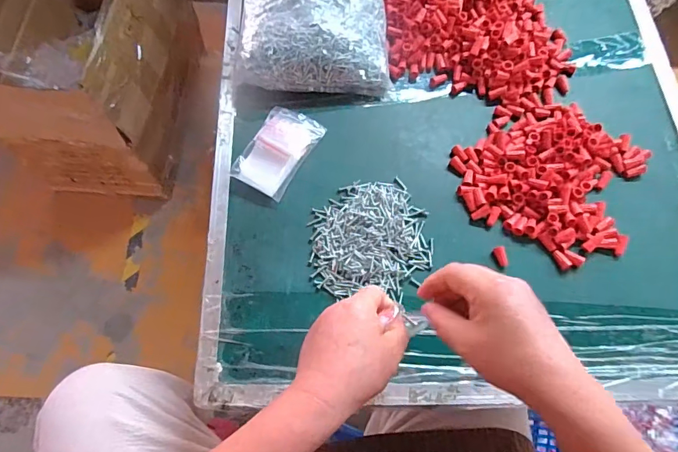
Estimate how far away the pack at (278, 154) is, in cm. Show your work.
Edge pixels: (303, 114), (252, 188)
Physical size: about 11.1 cm
Size in the image = sqrt((303 - 252)^2 + (188 - 114)^2) = 90 px
Focal length: about 440 px
Distance = focal length * physical size / size in the image = 440 * 11.1 / 90 = 54.3 cm
